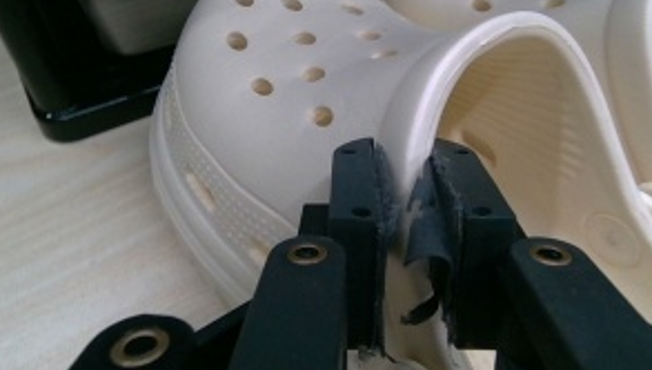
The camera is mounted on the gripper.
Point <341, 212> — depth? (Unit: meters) 0.078 metres
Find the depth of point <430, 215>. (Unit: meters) 0.085 metres
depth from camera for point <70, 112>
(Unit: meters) 0.207 metres
